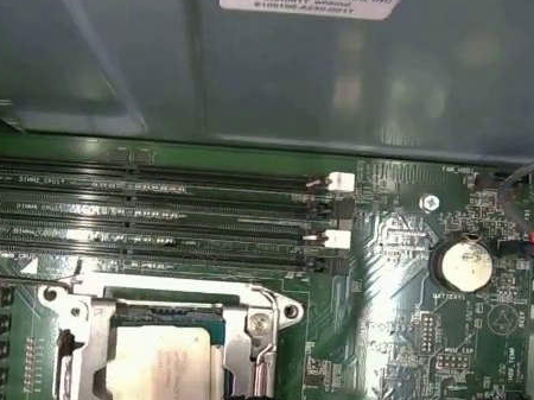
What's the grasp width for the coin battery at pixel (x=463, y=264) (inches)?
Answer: 1 in wide.
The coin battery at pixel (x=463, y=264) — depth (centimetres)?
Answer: 18 cm or so.
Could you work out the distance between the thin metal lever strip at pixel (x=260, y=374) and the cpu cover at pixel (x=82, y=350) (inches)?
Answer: 3 in
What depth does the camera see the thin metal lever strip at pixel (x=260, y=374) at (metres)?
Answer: Approximately 0.18 m.
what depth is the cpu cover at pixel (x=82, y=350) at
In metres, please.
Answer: It's 0.18 m away.
